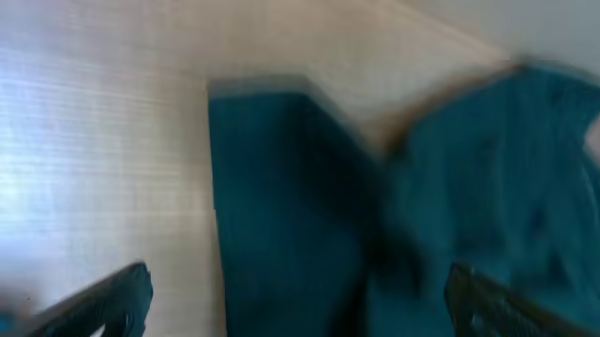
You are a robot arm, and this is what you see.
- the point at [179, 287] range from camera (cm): 16.2
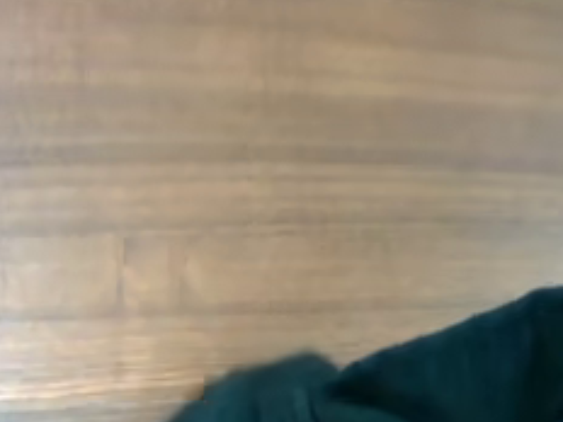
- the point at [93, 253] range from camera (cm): 48.9
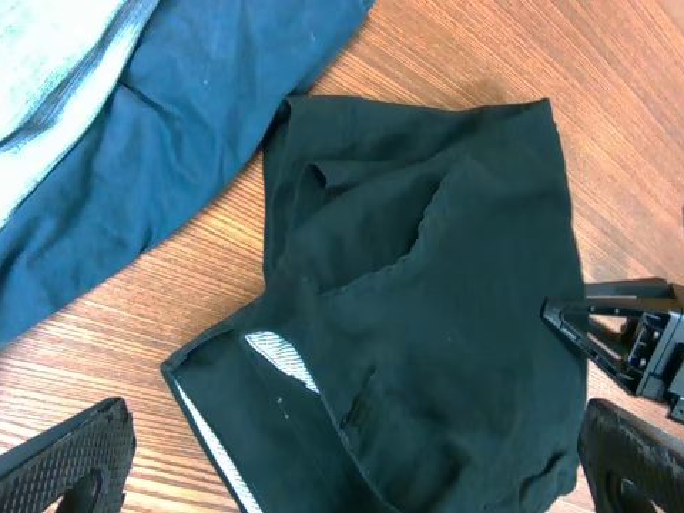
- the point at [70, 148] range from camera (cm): 20.8
